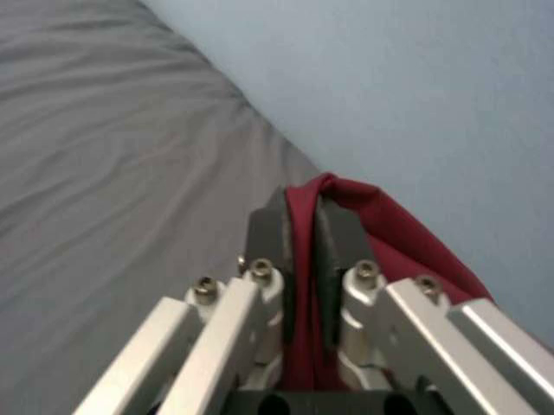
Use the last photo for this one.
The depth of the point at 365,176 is 19 in.
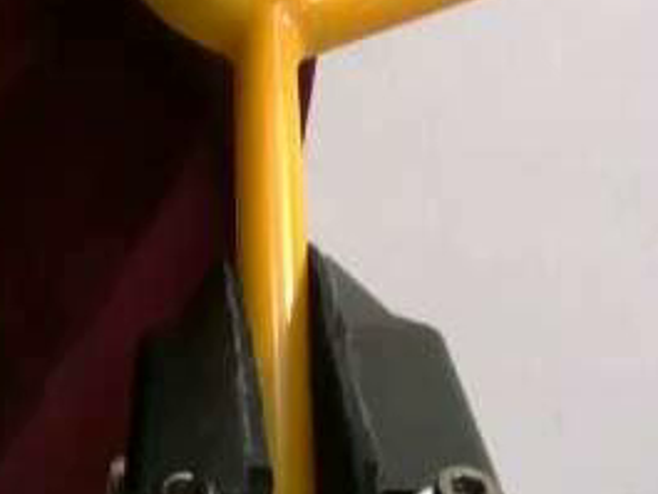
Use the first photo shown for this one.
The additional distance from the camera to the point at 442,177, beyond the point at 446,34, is 2 in.
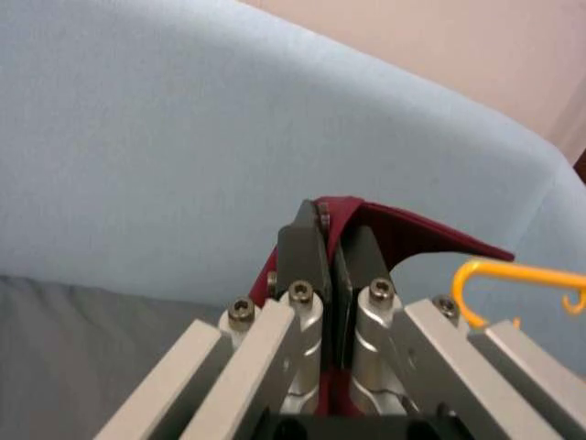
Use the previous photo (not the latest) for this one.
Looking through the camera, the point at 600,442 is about 22 in away.
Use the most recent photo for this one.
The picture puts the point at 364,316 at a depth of 4 in.
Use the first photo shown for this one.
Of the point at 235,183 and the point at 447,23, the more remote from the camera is the point at 235,183.
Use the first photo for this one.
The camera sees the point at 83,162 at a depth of 15 in.
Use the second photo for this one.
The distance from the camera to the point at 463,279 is 23 in.
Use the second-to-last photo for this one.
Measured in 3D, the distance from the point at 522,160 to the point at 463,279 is 3 in.
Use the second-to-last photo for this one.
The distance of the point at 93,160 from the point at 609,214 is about 18 in.
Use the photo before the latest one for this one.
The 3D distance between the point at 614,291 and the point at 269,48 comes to 18 in.
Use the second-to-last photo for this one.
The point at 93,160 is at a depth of 7 in.
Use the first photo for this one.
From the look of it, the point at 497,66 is 12 in from the camera.
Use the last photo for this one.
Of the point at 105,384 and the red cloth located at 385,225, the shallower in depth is the red cloth located at 385,225.
